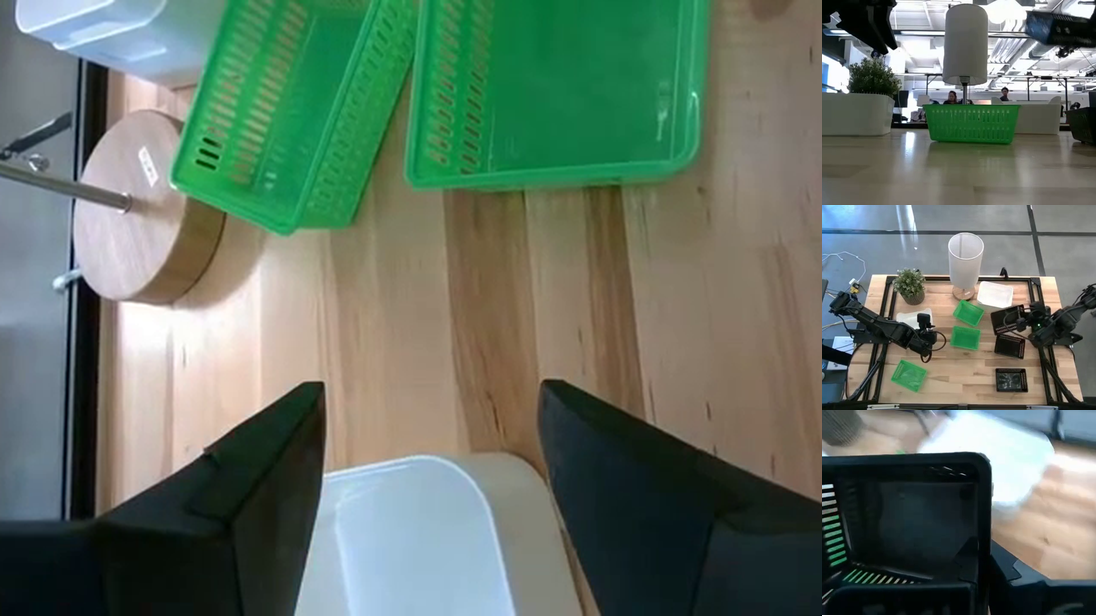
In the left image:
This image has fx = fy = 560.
3D dist the point at (394,435) to the white basket at (412,540):
5.4 centimeters.
camera depth of the white basket at (412,540):
28.9 centimeters.
the point at (19,237)-the point at (228,126) closer to camera:
The point at (228,126).
the point at (394,435) range from camera:
30.1 centimeters.
the point at (236,70) distance to camera:
33.6 centimeters.
line length the point at (19,237) to the point at (594,67):
252.8 centimeters.
camera range to the point at (378,383):
31.0 centimeters.
the point at (552,365) distance to camera:
26.2 centimeters.
